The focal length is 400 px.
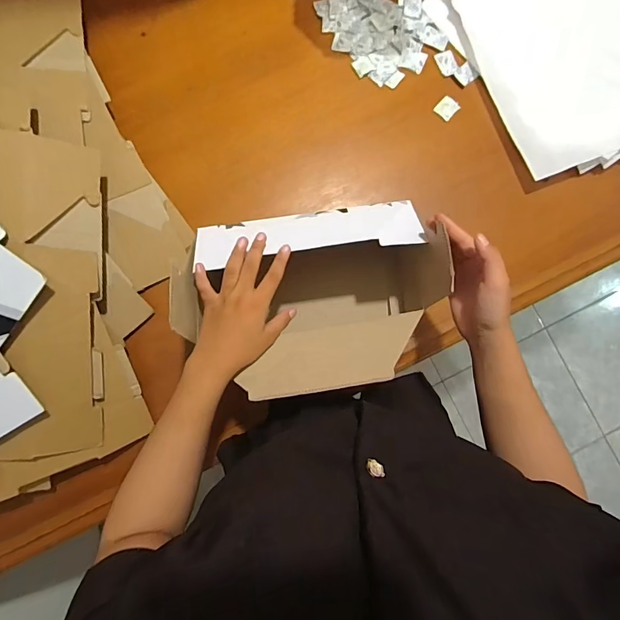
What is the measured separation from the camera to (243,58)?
0.63 metres

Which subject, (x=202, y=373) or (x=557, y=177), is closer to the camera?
(x=202, y=373)

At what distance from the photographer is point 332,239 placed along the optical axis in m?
0.49

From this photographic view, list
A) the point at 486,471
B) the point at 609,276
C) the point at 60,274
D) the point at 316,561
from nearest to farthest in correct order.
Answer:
the point at 316,561, the point at 486,471, the point at 60,274, the point at 609,276

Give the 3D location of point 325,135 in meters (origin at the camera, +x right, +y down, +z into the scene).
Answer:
(0.024, -0.274, 0.624)

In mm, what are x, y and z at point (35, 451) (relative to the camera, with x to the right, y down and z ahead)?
(-340, 175, 495)

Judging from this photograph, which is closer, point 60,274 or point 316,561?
point 316,561

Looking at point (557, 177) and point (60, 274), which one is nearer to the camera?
point (60, 274)

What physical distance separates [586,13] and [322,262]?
57.4cm

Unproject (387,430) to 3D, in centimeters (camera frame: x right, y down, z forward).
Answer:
(6.1, 9.5, 31.4)

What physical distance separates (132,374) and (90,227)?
203 mm

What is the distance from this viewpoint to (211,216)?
24.06 inches

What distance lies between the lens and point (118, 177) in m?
0.57

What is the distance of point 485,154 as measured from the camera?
0.62 meters

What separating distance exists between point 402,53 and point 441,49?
62mm

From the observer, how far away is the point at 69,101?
55.4 cm

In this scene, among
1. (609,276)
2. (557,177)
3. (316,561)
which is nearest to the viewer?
(316,561)

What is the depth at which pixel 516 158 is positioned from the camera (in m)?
0.61

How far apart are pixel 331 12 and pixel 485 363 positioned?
590 mm

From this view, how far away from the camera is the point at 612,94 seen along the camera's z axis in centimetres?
62.3

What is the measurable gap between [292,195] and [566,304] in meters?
1.14

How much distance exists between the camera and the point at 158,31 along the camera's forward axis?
63.3 cm

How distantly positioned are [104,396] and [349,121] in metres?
0.54
